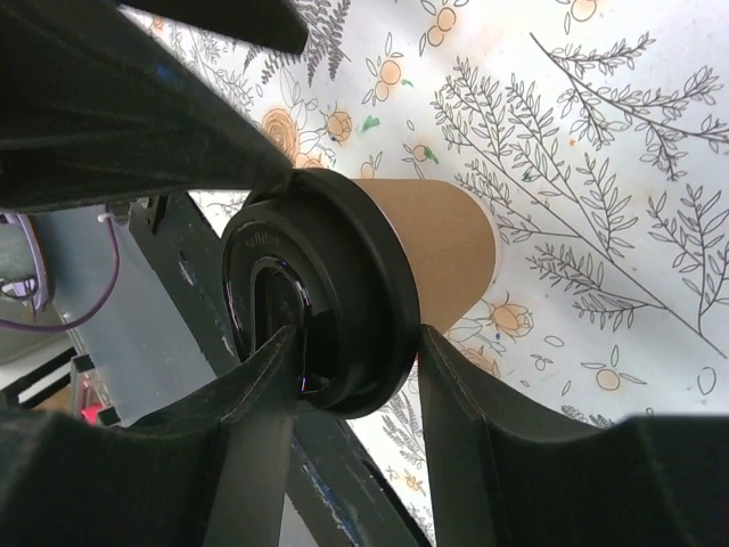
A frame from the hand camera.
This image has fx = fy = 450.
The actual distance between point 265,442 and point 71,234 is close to 70.8 centimeters.
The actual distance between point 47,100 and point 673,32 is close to 18.3 centimeters.
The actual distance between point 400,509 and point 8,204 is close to 27.8 centimeters.
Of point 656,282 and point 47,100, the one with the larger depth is point 656,282.
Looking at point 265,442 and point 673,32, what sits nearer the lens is point 265,442.
